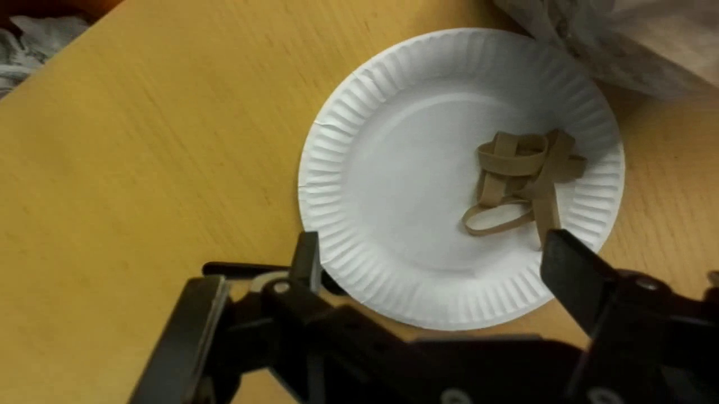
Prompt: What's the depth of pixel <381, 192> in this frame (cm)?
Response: 31.3 cm

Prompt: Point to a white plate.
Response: <410, 169>

